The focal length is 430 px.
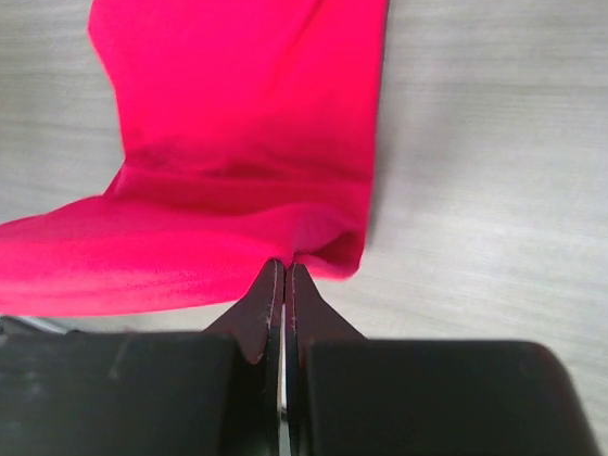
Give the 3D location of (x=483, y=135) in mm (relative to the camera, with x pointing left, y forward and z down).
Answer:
(-102, 241, -53)

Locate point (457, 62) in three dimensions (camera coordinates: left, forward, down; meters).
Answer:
(-0.085, 0.234, -0.092)

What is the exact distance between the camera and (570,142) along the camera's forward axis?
0.225 m

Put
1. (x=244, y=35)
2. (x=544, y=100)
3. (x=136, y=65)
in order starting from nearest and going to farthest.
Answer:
(x=544, y=100), (x=244, y=35), (x=136, y=65)

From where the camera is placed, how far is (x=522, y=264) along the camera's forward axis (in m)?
0.256

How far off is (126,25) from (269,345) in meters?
0.320

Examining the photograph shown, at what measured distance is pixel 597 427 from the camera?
27.0 cm

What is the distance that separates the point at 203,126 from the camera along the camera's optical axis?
1.026ft

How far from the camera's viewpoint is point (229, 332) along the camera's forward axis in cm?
8.2

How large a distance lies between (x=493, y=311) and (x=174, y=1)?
0.297 m

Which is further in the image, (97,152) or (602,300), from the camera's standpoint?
(97,152)

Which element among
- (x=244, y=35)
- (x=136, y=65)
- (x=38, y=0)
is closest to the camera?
(x=244, y=35)

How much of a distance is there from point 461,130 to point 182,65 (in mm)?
198

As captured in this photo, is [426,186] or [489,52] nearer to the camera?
[489,52]

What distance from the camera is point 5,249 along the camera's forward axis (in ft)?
0.707

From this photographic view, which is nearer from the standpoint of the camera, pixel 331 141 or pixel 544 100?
pixel 544 100

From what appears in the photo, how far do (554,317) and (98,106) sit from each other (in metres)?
0.378

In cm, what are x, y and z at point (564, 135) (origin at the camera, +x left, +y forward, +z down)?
(-13.7, 22.5, -4.9)

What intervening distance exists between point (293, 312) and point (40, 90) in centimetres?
40.3

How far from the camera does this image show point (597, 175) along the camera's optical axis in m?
0.225

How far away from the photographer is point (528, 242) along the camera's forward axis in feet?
0.823

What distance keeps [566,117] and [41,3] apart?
0.402 metres

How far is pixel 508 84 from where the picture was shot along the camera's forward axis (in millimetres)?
228
